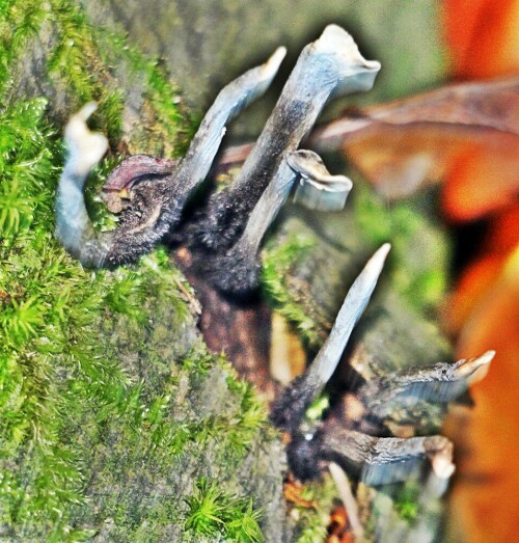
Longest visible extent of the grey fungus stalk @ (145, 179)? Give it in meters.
0.036 m, roughly.
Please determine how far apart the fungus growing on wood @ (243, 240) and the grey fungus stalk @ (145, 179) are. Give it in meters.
I'd say 0.015 m.
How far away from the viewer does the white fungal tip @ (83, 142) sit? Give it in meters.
Approximately 0.096 m.
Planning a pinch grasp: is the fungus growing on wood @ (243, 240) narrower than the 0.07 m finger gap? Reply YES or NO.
YES
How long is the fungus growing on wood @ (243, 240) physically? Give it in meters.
I'd say 0.064 m.
